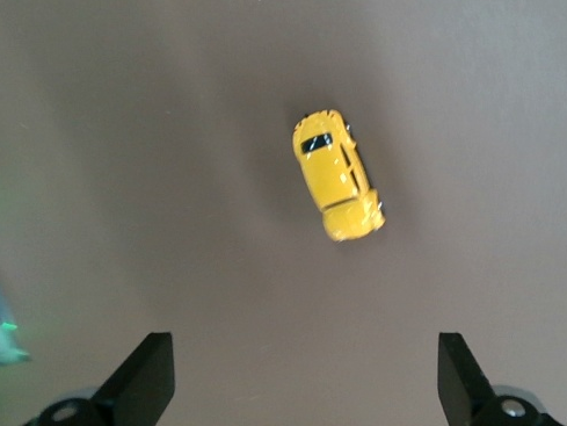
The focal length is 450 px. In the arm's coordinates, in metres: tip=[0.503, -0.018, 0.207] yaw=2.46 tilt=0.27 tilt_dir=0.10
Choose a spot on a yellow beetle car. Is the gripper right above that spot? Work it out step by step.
Yellow beetle car: pixel (343, 194)
Spot straight below the gripper: (372, 175)
Gap right in the image ≈ -0.018 m
Gap up in the image ≈ -0.005 m
Image right, in the arm's axes = (cos(yaw), sin(yaw)) = (cos(2.46), sin(2.46)) = (-0.777, 0.630)
Image up, in the arm's axes = (-sin(yaw), cos(yaw)) = (-0.630, -0.777)
Move = gap right · image right + gap up · image up = -0.018 · (-0.777, 0.630) + (-0.005) · (-0.630, -0.777) = (0.017, -0.007) m
Target = tip + move = (0.503, -0.018) + (0.017, -0.007) = (0.520, -0.025) m
Length of the move = √(0.017² + (-0.007)²) = 0.018 m
Lined up (within 0.02 m)? 0.018 < 0.02, so yes
